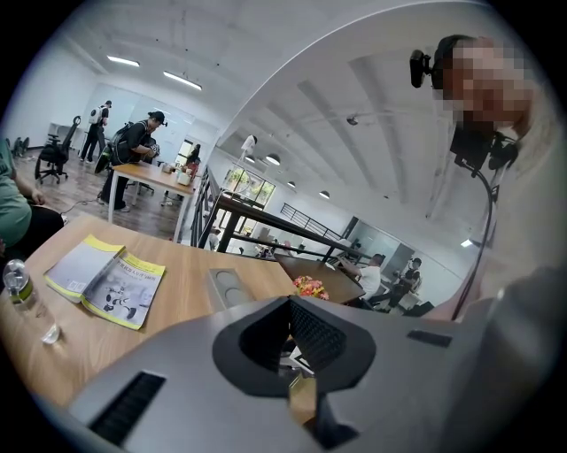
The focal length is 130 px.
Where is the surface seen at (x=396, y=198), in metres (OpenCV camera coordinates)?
(4.191, -1.122, 4.149)

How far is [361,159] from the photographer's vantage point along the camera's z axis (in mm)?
3461

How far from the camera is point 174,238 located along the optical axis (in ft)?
4.720

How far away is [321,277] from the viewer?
113.9 cm

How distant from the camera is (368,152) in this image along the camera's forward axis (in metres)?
3.000

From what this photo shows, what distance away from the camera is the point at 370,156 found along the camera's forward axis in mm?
3084

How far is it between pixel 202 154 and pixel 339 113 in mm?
4425

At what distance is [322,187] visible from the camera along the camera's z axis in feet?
20.420

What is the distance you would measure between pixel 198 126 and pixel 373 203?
7.184m

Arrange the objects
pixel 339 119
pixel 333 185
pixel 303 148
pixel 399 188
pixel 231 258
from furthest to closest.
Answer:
1. pixel 333 185
2. pixel 303 148
3. pixel 399 188
4. pixel 339 119
5. pixel 231 258

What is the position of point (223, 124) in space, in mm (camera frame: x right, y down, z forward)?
(-2053, -3486, 3585)

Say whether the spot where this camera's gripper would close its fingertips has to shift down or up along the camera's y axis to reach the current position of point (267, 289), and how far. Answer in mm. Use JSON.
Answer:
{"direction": "down", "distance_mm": 254}

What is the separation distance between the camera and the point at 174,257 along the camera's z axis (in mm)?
473

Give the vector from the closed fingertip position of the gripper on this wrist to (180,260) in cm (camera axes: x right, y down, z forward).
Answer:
(-45.6, 8.5, 36.9)

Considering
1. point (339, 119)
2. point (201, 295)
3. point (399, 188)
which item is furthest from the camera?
point (399, 188)

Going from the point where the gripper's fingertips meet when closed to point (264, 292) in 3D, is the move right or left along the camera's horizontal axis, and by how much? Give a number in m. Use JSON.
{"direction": "left", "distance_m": 0.106}

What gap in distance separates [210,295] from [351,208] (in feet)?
20.054

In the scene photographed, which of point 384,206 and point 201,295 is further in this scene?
point 384,206

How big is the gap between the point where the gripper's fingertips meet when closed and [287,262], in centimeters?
99.8

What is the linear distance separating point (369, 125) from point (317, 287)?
3.393 metres

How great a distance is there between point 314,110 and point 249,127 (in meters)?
3.071

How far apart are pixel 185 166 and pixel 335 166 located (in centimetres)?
481.2

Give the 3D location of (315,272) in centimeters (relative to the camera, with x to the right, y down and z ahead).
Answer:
(28.1, 40.4, 118.4)

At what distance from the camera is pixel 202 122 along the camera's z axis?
3.362 metres

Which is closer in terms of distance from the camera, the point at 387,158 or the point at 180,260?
the point at 180,260

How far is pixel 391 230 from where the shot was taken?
4652 millimetres

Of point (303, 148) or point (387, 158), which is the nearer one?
point (387, 158)
